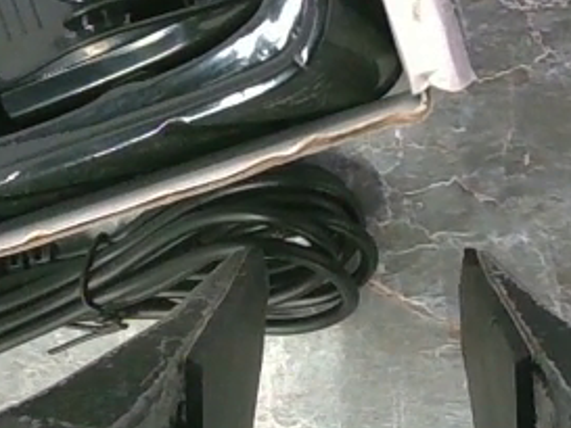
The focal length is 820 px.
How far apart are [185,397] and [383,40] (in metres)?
0.053

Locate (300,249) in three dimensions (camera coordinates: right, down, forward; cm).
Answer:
(0.3, 0.6, 15.4)

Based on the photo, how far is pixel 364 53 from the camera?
109mm

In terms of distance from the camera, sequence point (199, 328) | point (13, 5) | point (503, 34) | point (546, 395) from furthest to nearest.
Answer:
point (503, 34) → point (13, 5) → point (199, 328) → point (546, 395)

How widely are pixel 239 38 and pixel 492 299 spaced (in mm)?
51

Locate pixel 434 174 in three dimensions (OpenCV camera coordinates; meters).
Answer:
(0.030, -0.008, 0.163)

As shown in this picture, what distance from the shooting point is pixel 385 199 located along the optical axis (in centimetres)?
16.7

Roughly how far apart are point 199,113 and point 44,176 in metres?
0.027

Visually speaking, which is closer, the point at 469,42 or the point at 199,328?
the point at 199,328

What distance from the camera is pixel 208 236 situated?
15.7cm

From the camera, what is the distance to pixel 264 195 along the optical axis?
155 mm

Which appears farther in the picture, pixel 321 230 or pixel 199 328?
pixel 321 230

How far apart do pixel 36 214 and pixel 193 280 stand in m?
0.045

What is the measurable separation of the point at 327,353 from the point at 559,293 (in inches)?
1.99

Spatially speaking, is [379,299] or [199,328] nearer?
[199,328]

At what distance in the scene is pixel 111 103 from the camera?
119mm

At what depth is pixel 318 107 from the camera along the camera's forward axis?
0.366 ft

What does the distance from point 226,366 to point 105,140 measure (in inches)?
1.44

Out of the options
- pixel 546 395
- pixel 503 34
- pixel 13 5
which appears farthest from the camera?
pixel 503 34

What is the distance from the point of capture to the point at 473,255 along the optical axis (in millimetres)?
151

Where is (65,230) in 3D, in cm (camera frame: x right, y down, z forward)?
(-3.1, 0.2, 12.2)

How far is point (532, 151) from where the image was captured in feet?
0.514

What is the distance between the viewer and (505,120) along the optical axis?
0.515ft
